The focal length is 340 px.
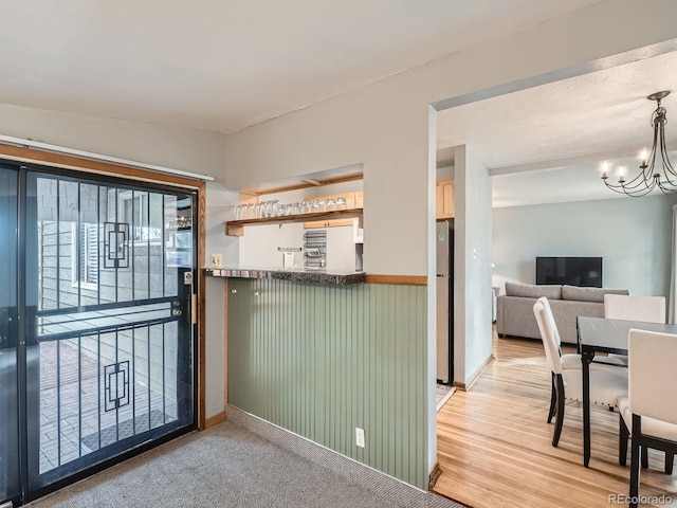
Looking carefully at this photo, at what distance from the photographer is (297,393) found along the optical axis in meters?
2.45

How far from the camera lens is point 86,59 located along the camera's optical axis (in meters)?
1.58

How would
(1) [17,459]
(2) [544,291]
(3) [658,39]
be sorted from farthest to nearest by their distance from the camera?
1. (2) [544,291]
2. (1) [17,459]
3. (3) [658,39]

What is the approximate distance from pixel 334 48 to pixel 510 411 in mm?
3225

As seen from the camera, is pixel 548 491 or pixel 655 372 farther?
pixel 548 491

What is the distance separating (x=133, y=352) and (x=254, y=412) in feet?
3.36

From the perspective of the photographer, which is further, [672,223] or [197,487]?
[672,223]

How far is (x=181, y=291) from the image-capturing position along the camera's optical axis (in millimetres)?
2695

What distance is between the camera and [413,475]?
1.94 metres

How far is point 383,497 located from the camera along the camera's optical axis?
1.97 m

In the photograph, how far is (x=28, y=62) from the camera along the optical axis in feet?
5.12

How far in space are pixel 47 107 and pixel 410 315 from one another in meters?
2.45

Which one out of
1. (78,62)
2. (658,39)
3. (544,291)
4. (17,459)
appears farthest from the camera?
(544,291)

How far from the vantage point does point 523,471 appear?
2.19 meters

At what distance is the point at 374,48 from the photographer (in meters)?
1.67

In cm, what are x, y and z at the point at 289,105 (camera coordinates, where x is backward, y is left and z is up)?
(-233, 34, 102)

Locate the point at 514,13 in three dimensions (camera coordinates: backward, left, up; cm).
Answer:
(-143, -75, 102)

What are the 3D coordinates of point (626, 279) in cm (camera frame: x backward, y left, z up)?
(-689, -587, -53)

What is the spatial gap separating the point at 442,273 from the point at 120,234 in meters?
3.06

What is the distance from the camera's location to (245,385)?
280 cm

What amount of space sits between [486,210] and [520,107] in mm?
2064

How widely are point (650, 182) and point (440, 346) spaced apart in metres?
4.72

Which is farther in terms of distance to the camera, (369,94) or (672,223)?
(672,223)
